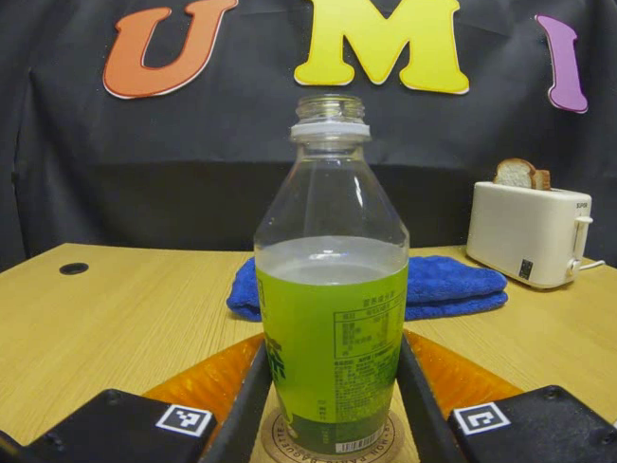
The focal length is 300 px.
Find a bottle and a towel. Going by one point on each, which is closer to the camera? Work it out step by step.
Bottle: pixel (334, 231), depth ≈ 9.3 cm
Towel: pixel (456, 288), depth ≈ 29.7 cm
Comparison: 9.3 < 29.7
Answer: bottle
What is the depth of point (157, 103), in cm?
42.6
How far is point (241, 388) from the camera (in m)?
0.09
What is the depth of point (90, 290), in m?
0.29
